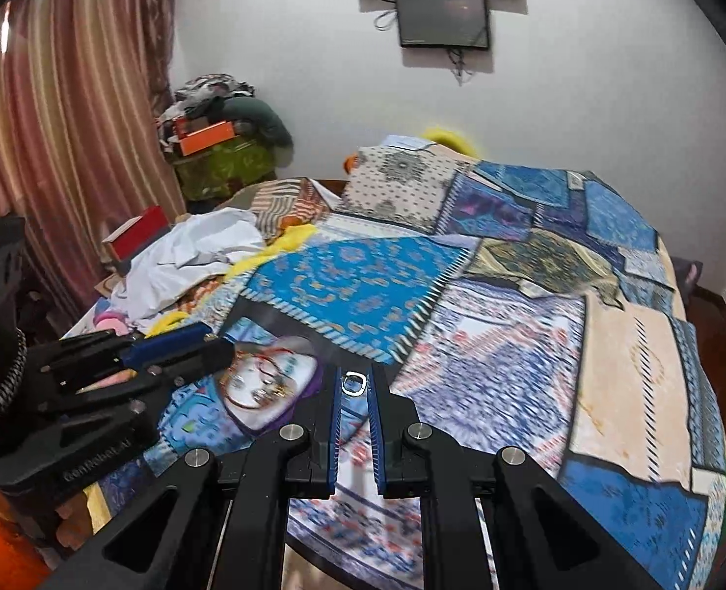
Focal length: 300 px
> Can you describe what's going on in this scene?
A black gripper holds a small ring above a bed covered with a patchwork-patterned spread. A container of jewelry sits on the bed, with clothes and fabric piled up nearby. Striped curtains hang on the left, and a dark screen is mounted on the pale wall behind.
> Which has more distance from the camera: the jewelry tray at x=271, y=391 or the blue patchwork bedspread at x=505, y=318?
The blue patchwork bedspread
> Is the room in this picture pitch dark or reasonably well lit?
Reasonably well lit.
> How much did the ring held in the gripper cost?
The photo can't show its price.
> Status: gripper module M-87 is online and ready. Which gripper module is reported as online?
The module reported as online is M-87.
